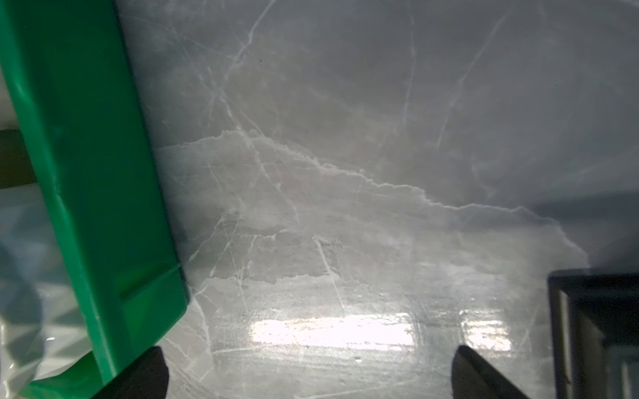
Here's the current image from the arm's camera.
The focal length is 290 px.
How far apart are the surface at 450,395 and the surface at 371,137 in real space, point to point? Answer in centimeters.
12.7 cm

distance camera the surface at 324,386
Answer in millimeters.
171 mm

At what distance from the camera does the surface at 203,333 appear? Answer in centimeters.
19.0 cm

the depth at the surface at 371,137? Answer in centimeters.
13.1 cm

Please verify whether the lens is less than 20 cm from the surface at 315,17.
yes

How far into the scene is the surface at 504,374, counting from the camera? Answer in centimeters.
13.8 cm

